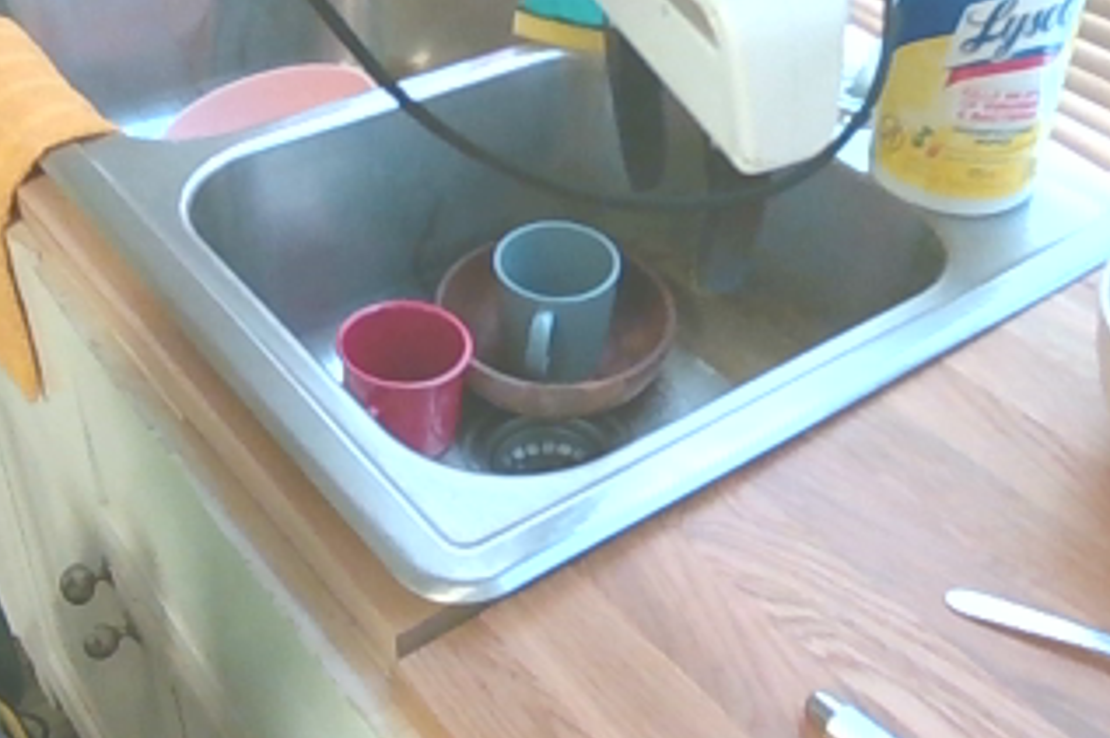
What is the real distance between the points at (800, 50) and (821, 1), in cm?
1.8
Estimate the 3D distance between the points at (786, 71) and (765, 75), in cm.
0.8
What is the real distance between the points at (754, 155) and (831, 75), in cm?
3.9
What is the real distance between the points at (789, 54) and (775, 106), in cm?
2.0
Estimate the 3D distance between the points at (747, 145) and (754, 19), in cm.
4.9
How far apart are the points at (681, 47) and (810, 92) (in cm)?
6.7
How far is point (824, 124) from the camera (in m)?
0.500
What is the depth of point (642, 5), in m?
0.568
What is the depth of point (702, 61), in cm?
52.3
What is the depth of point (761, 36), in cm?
47.5
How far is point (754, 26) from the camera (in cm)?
47.3
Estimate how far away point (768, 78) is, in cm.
48.3
